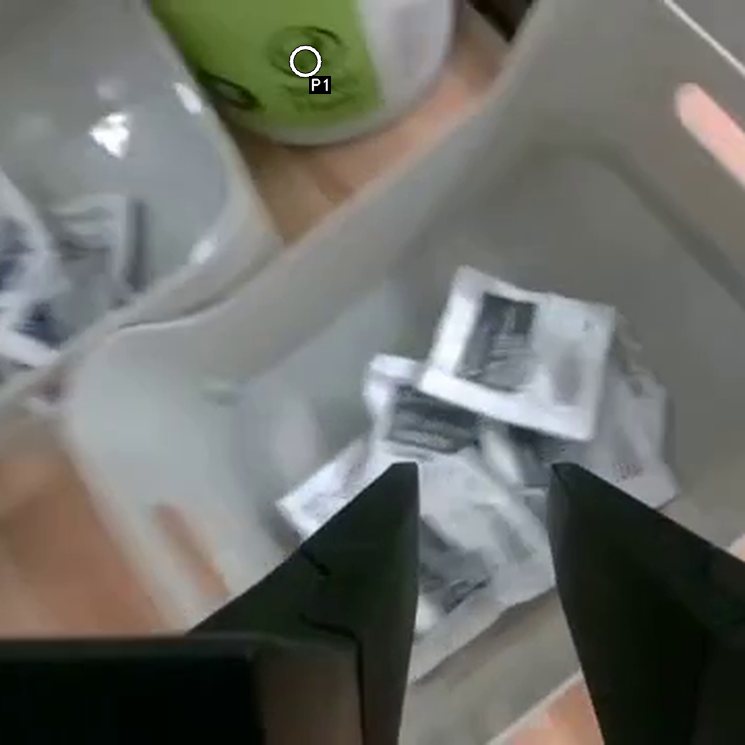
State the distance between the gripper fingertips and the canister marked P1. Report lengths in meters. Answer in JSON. {"value_m": 0.166}
